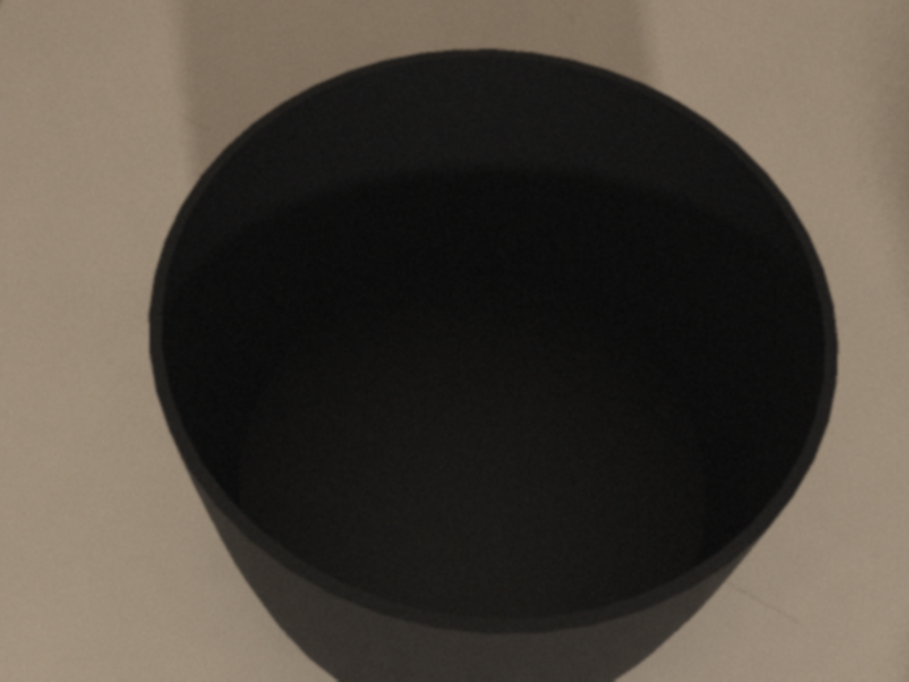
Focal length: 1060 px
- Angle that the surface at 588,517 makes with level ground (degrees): 0 deg
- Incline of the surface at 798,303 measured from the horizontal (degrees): 90 deg
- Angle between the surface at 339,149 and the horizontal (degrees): 89 deg
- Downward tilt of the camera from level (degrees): 59 deg
